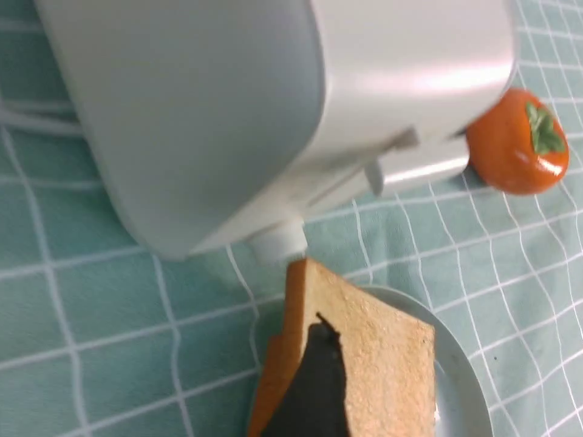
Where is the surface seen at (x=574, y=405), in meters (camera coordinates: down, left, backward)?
(0.159, -0.241, -0.469)

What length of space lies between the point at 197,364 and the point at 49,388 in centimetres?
7.3

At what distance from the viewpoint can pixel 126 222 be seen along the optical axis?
11.18 inches

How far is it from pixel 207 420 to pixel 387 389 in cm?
10.0

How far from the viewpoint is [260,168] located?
0.658ft

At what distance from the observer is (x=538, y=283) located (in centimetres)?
49.4

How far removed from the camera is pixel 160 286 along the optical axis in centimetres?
29.1

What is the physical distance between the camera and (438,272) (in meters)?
0.421

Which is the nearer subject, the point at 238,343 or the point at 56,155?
the point at 56,155

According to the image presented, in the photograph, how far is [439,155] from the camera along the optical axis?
227 millimetres

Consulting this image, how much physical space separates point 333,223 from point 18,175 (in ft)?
0.636

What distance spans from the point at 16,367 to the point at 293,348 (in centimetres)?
12.7

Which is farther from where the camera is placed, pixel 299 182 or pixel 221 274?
pixel 221 274

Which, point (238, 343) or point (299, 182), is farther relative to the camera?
point (238, 343)

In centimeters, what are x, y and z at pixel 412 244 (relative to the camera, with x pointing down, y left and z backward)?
(2.0, -9.1, -41.1)

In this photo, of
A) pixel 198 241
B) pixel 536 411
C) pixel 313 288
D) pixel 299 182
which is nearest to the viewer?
pixel 299 182

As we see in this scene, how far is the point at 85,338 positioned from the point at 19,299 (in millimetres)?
35

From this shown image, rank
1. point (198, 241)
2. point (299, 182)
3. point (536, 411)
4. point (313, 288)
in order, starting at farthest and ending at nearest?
point (536, 411)
point (313, 288)
point (198, 241)
point (299, 182)

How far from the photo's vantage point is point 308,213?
0.954ft

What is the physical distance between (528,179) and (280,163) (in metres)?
0.320

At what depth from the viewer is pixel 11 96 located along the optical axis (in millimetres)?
276

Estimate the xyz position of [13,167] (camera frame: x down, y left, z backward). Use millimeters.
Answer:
(-25, 134, -265)

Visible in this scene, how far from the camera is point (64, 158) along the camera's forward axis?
281 mm
